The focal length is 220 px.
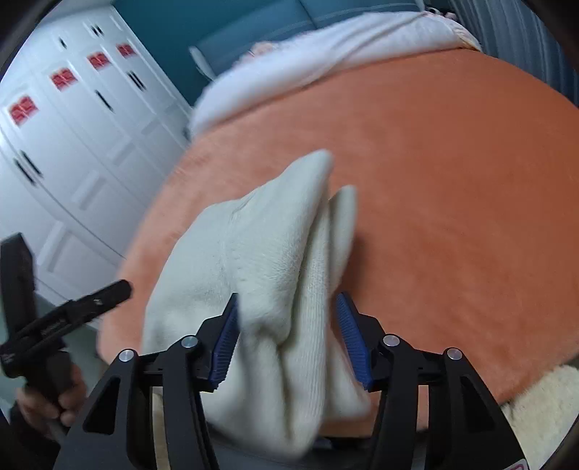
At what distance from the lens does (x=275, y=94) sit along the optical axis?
84.5 cm

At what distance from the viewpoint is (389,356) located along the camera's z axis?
0.068m

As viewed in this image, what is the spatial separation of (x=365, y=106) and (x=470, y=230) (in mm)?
425

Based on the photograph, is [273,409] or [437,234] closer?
[273,409]

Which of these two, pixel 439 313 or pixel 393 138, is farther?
pixel 393 138

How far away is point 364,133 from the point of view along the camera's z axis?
388 millimetres

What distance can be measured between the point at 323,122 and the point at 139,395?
0.575 meters

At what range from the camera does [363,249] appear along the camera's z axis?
0.246 meters

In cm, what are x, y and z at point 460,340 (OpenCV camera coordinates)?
(15.0, 8.5, 14.6)

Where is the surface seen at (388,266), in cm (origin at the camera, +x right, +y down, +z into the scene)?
(10.1, 2.2, 22.1)

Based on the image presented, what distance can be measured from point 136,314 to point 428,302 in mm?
483

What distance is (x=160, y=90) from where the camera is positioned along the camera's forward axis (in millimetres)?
1402

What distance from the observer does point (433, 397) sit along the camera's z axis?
5.6cm

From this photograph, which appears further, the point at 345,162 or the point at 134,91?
the point at 134,91

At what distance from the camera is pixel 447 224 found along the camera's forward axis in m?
0.214

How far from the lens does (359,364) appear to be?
0.072 meters

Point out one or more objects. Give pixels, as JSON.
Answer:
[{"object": "fluffy cream rug", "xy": [543, 404]}]

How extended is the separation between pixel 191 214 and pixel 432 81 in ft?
2.565
